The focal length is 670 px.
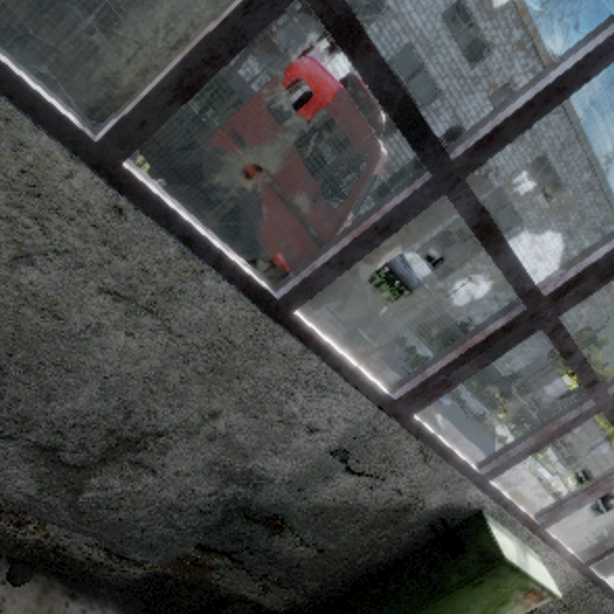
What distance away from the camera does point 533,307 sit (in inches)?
171

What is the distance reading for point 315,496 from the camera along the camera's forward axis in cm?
498

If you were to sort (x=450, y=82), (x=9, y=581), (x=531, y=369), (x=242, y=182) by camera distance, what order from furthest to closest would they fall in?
(x=531, y=369) > (x=450, y=82) > (x=242, y=182) > (x=9, y=581)

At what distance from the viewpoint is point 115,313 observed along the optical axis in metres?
3.52

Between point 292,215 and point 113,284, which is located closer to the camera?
point 113,284

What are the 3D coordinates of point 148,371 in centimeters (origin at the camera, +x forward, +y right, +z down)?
(382, -91, 39)

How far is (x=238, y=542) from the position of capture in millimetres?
5103

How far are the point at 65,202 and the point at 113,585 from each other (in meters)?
3.33

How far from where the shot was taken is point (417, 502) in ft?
17.6

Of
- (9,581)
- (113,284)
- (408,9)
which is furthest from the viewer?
(408,9)

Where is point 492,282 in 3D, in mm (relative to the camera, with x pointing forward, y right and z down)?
(37066, 10251, -1240)

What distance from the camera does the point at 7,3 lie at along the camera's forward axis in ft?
32.4

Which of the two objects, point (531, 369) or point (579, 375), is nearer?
point (579, 375)

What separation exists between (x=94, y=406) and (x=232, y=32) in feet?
7.27

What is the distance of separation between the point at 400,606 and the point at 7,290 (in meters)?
4.23

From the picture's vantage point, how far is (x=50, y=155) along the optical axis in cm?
294

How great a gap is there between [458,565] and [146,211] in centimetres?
406

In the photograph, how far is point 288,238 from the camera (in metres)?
9.82

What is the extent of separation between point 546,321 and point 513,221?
1306 inches

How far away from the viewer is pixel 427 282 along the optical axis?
118 ft

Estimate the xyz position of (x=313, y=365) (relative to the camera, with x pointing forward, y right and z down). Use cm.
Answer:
(411, 4, 38)

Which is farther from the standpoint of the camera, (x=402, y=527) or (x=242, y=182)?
(x=242, y=182)

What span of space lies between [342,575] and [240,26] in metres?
4.69
